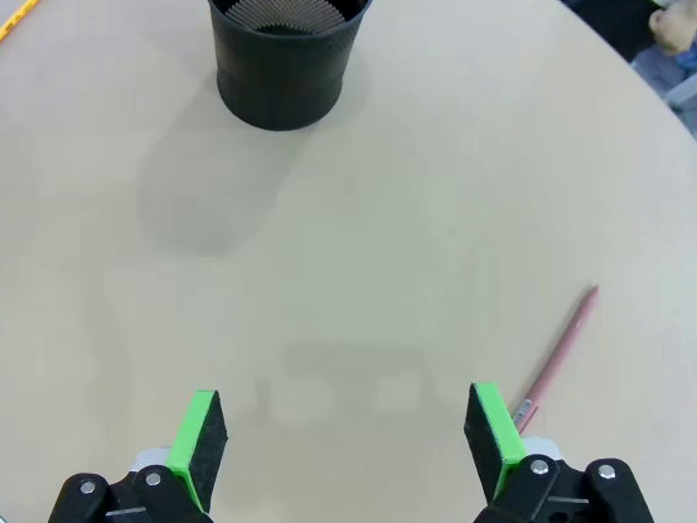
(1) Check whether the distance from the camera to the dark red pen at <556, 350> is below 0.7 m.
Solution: yes
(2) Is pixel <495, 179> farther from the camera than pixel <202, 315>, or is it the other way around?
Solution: pixel <495, 179>
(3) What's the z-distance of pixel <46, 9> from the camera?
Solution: 0.262 m
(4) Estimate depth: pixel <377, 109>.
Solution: 0.292 m
